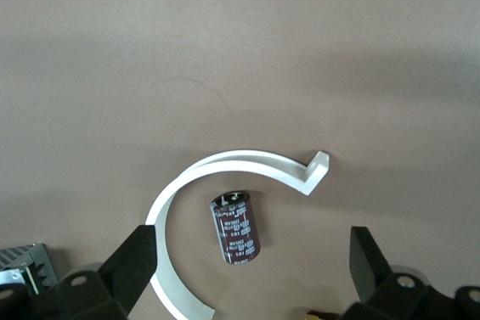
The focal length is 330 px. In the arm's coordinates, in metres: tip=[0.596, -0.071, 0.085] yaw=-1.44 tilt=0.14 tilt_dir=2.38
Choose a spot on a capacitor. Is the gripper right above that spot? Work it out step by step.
Capacitor: pixel (232, 207)
Where the gripper would land: (273, 179)
Gap right in the image ≈ -0.027 m
Gap up in the image ≈ -0.013 m
Image right, in the arm's axes = (cos(yaw), sin(yaw)) = (cos(-1.44), sin(-1.44)) = (0.130, -0.991)
Image up, in the arm's axes = (-sin(yaw), cos(yaw)) = (0.991, 0.130)
Move = gap right · image right + gap up · image up = -0.027 · (0.130, -0.991) + (-0.013) · (0.991, 0.130) = (-0.016, 0.025) m
New position = tip + move = (0.596, -0.071) + (-0.016, 0.025) = (0.580, -0.046) m
Distance to move = √((-0.016)² + 0.025²) = 0.030 m
Lined up (within 0.02 m)? 0.030 ≥ 0.02, so no
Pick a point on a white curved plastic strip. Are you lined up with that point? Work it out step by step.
White curved plastic strip: pixel (183, 305)
Where the gripper would land: (273, 179)
Gap right in the image ≈ -0.075 m
Gap up in the image ≈ -0.106 m
Image right, in the arm's axes = (cos(yaw), sin(yaw)) = (cos(-1.44), sin(-1.44)) = (0.130, -0.991)
Image up, in the arm's axes = (-sin(yaw), cos(yaw)) = (0.991, 0.130)
Move = gap right · image right + gap up · image up = -0.075 · (0.130, -0.991) + (-0.106) · (0.991, 0.130) = (-0.115, 0.061) m
New position = tip + move = (0.596, -0.071) + (-0.115, 0.061) = (0.481, -0.010) m
Distance to move = √((-0.115)² + 0.061²) = 0.130 m
Lined up (within 0.02 m)? 0.130 ≥ 0.02, so no
